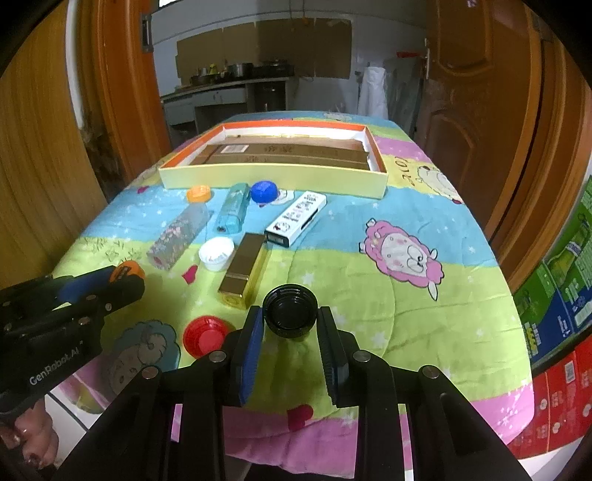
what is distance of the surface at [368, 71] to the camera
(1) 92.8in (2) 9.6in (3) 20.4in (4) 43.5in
(4) 43.5in
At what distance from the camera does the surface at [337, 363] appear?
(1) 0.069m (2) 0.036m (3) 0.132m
(1) 0.069m
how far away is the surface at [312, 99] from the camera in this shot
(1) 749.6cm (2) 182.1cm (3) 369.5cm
(2) 182.1cm
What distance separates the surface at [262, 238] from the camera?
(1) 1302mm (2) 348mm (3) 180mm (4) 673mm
(3) 180mm
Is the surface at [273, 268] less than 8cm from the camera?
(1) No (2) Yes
(1) No
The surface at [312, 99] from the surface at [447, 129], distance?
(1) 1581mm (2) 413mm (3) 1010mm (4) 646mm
(1) 1581mm
